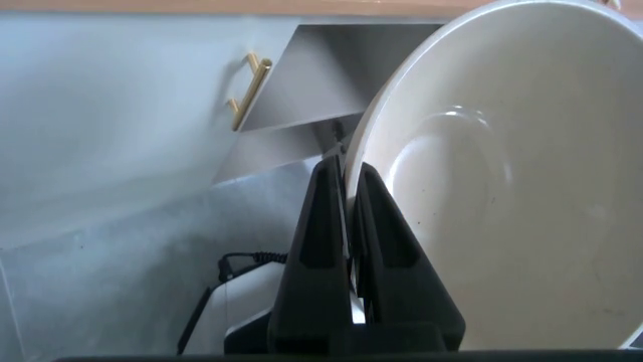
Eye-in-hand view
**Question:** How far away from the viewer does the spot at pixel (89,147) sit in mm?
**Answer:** 351 mm.

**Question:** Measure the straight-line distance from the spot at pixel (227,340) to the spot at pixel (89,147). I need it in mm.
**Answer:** 449 mm.

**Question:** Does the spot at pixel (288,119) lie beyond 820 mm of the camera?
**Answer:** No.

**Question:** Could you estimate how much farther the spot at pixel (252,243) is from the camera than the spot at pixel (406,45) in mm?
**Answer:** 320 mm.

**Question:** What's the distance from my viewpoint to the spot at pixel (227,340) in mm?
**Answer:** 633 mm.

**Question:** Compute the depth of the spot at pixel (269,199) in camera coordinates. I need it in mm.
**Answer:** 1020 mm.

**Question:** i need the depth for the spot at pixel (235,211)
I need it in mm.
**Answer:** 956 mm.

